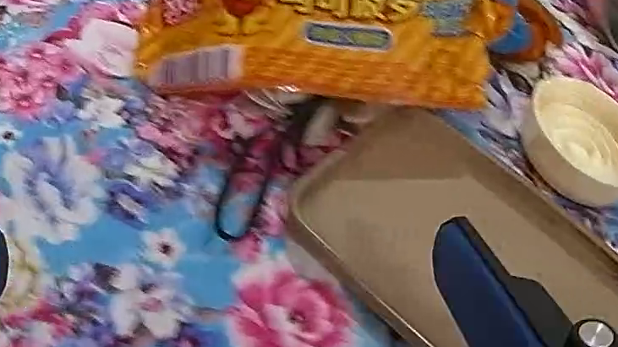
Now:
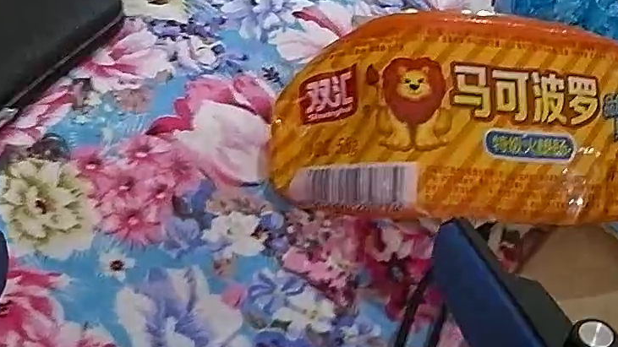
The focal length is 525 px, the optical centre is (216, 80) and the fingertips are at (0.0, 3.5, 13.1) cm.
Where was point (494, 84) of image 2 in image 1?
out of view
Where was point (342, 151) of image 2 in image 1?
[186, 41]
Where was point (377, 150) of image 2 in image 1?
[211, 37]
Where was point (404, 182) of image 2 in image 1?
[231, 61]
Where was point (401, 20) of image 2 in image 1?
out of view
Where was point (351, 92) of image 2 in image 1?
out of view
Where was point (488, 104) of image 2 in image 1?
[310, 2]
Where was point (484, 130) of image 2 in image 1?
[304, 22]
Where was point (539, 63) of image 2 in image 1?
out of view
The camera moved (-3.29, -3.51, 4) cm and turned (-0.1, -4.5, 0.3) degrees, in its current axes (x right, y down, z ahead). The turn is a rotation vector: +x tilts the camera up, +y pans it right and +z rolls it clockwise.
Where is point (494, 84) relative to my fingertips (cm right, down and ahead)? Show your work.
Match in image 1: out of view, so can't triangulate
Depth by eye ≈ 14.1 cm
Right of the camera ≈ 8.3 cm
Down from the camera ≈ 0.1 cm
From the fingertips = (right, down, depth) - fingertips = (8.3, 0.1, 14.1) - (0.0, 3.5, 13.1) = (8.3, -3.4, 1.0) cm
Between the fingers? no
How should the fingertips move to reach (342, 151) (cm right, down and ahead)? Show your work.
Match in image 1: (186, 41)
Lens distortion: small
With the camera's turn undone = (186, 41) rotated by (0.1, 4.5, -0.3) degrees = (227, 40)
Shift in x = 227 - 342 = -115 px
Pixels from centre = 227 - 216 = 11 px
Depth = (focal length · move right - pixels from centre · move ahead) / shift = (525 · (-3.29) - 11 · 4) / (-115) = (-1727.25 - 44) / (-115) = -1771.25 / (-115) = 15.4 cm
Right of the camera = (x - centre x) · depth / focal length = (342 - 216) · 15.4 / 525 = 3.7 cm
Down from the camera = (y - centre y) · depth / focal length = (151 - 80) · 15.4 / 525 = 2.1 cm
From the fingertips = (right, down, depth) - fingertips = (3.7, 2.1, 15.4) - (0.0, 3.5, 13.1) = (3.7, -1.4, 2.3) cm
Between the fingers? no
